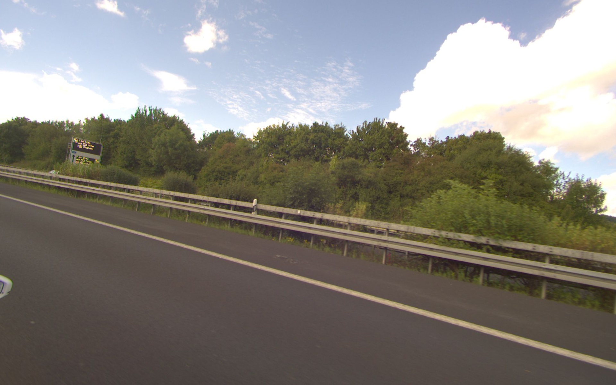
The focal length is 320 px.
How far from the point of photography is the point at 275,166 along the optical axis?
40374 mm

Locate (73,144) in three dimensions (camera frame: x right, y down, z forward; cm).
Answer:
(-4095, -948, 5500)

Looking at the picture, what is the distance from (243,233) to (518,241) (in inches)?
360

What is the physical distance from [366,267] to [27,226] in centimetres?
860

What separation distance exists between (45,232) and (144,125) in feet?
186

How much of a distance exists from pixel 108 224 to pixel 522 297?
445 inches

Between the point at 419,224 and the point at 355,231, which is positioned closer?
the point at 419,224

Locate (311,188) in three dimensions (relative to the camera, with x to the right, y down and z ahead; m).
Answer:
(0.06, -0.50, 12.85)

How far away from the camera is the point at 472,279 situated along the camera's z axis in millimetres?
9047

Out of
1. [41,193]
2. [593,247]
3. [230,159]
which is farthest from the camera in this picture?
[230,159]

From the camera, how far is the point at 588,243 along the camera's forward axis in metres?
7.73

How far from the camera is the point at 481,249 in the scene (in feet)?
29.1

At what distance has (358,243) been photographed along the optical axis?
1218 centimetres

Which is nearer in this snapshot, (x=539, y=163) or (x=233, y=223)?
(x=233, y=223)

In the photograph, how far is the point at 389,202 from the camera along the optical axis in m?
31.7

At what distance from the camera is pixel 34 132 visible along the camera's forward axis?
251 feet

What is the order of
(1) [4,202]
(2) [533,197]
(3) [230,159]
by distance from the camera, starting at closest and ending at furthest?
1. (1) [4,202]
2. (2) [533,197]
3. (3) [230,159]

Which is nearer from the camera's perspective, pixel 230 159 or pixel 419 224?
pixel 419 224

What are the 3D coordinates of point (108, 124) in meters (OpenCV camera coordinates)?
(-40.41, -14.81, 63.67)

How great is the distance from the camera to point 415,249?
8959 mm

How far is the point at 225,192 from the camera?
14100mm

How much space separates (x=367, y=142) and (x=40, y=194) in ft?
102

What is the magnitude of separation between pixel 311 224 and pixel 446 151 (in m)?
32.5
